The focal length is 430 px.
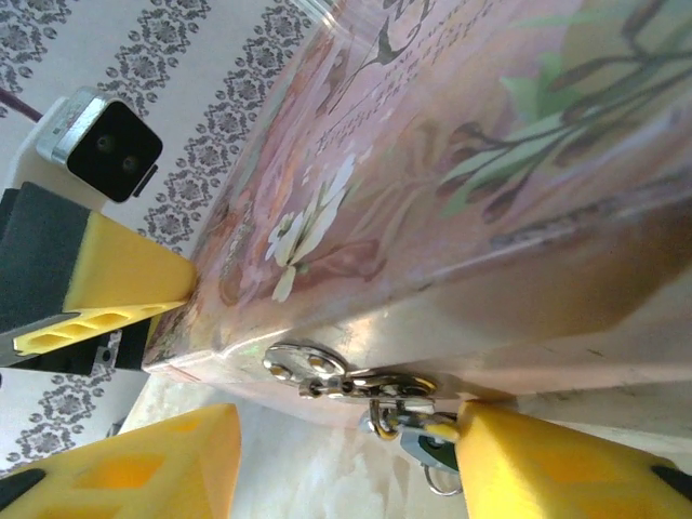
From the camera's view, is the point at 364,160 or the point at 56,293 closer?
the point at 364,160

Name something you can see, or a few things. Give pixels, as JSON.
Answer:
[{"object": "dangling padlock", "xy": [416, 438]}]

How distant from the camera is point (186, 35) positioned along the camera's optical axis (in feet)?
2.00

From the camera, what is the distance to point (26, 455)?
0.59 m

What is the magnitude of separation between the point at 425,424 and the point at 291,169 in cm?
7.3

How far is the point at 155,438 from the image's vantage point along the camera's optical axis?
7.4cm

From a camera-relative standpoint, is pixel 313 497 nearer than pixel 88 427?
Yes

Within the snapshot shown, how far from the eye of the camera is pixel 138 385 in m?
0.65

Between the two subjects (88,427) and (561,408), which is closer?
(561,408)

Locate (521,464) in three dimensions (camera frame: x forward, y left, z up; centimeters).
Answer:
(6.5, -2.7, -3.1)

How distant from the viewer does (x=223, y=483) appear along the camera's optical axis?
0.08 metres

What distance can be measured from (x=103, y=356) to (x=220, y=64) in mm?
546

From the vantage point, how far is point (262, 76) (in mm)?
662

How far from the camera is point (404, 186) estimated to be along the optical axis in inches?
2.35

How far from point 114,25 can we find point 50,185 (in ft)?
1.67

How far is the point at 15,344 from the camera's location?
0.453 feet

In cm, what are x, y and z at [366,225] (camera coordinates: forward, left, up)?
(6.5, -0.3, 0.6)

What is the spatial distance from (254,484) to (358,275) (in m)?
0.21
